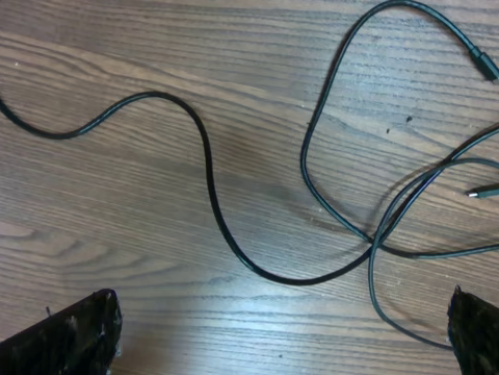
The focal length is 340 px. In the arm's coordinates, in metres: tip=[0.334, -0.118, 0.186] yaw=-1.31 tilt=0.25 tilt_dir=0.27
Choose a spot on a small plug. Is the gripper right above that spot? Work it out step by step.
Small plug: at (484, 63)
Going straight down, the gripper lands at: (288, 182)
Error right in the picture: about 0.150 m
Error up in the picture: about 0.096 m
Picture right, in the arm's axes = (cos(yaw), sin(yaw)) = (cos(-1.31), sin(-1.31)) = (0.258, -0.966)
Picture up, in the arm's axes = (-sin(yaw), cos(yaw)) = (0.966, 0.258)
Move = error right * picture right + error up * picture up = 0.150 * (0.258, -0.966) + 0.096 * (0.966, 0.258) = (0.131, -0.120) m
New position = tip + move = (0.334, -0.118) + (0.131, -0.120) = (0.465, -0.238) m
Length of the move = sqrt(0.131^2 + (-0.120)^2) = 0.178 m
Lined up (within 0.02 m)? 0.178 >= 0.02, so no
